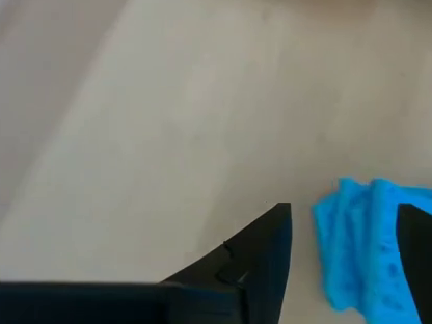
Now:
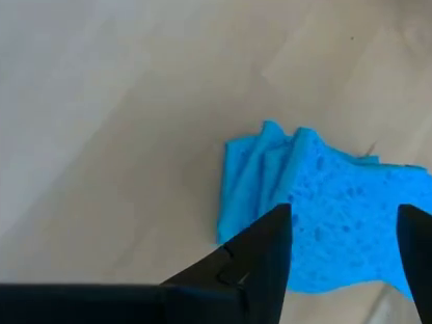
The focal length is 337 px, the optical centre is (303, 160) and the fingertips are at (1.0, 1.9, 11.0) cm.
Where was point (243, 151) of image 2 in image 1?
[329, 211]
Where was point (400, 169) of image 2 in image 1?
out of view
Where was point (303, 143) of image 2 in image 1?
[380, 194]
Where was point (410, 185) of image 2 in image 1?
out of view
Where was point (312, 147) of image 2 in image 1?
[389, 196]
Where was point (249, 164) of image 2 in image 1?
[338, 223]
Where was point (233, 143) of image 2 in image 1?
[318, 206]
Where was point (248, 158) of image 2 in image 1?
[335, 217]
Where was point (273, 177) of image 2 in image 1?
[362, 231]
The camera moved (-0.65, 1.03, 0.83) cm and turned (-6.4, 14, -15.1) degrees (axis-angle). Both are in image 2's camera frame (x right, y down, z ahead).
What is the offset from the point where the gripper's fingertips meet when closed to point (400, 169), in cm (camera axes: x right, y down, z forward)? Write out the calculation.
Same point in image 1: out of view, so can't triangulate
Estimated depth ≈ 16.3 cm
Right of the camera = (x - centre x) × depth / focal length = (400 - 303) × 16.3 / 337 = 4.7 cm
Down from the camera = (y - centre y) × depth / focal length = (169 - 160) × 16.3 / 337 = 0.4 cm
Offset = (right, down, depth) - fingertips = (4.7, 0.4, 16.3) - (1.0, 1.9, 11.0) = (3.7, -1.5, 5.3) cm
Between the fingers? no
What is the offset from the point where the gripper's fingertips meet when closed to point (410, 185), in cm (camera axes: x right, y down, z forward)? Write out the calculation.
Same point in image 1: out of view, so can't triangulate
Estimated depth ≈ 16.7 cm
Right of the camera = (x - centre x) × depth / focal length = (410 - 303) × 16.7 / 337 = 5.3 cm
Down from the camera = (y - centre y) × depth / focal length = (185 - 160) × 16.7 / 337 = 1.2 cm
Offset = (right, down, depth) - fingertips = (5.3, 1.2, 16.7) - (1.0, 1.9, 11.0) = (4.3, -0.7, 5.7) cm
Between the fingers? no
